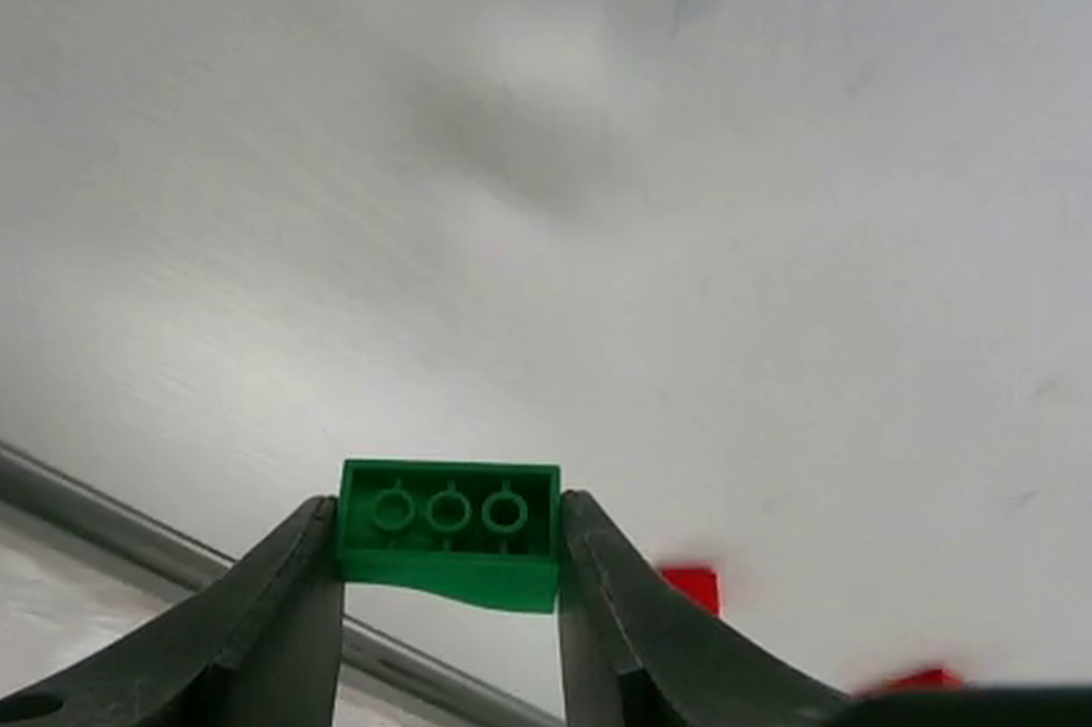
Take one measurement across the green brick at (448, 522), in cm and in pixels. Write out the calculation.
Real size ≈ 1.9 cm
Edges: (447, 596), (450, 464)
Size in pixels = √((450 − 447)² + (596 − 464)²) = 132 px
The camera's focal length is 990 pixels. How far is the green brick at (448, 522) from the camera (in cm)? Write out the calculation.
Distance from the camera = focal length × real size / size in pixels = 990 × 1.9 / 132 = 14.2 cm
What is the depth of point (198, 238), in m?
0.195
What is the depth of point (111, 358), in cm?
22.2
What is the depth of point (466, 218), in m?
0.187
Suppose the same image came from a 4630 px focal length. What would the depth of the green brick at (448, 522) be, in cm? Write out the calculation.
Distance from the camera = focal length × real size / size in pixels = 4630 × 1.9 / 132 = 66.6 cm
